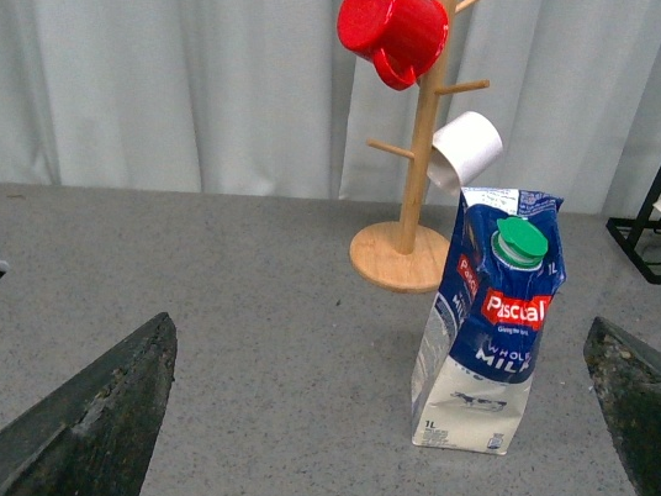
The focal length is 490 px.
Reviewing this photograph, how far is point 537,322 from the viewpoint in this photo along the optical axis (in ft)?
0.945

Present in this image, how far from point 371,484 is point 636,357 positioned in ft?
1.040

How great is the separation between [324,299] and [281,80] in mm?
280

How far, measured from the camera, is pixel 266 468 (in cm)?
36.7

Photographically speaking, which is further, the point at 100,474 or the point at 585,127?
the point at 585,127

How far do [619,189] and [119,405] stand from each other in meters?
0.792

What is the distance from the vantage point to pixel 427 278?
55.1cm

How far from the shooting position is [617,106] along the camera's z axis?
0.628m

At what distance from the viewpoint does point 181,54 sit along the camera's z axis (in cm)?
59.7

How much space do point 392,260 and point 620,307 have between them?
26.0cm

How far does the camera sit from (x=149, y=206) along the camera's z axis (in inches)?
26.05

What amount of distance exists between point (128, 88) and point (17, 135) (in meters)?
0.181

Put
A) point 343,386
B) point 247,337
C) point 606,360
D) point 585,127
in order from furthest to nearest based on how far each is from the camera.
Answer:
point 585,127
point 247,337
point 343,386
point 606,360

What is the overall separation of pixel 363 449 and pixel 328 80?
43.0 centimetres

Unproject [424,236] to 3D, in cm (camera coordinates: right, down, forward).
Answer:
(11.8, -1.5, 61.9)

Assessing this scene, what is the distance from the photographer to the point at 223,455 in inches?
14.65

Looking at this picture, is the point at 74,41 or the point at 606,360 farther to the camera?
the point at 74,41

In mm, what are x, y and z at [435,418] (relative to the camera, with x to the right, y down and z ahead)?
(79, 127, 367)

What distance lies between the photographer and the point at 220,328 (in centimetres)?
48.2

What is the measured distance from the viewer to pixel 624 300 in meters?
0.561

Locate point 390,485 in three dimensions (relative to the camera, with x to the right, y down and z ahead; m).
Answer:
(0.044, 0.175, 0.362)

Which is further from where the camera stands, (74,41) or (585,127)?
(585,127)

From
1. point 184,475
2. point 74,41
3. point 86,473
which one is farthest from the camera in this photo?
point 74,41
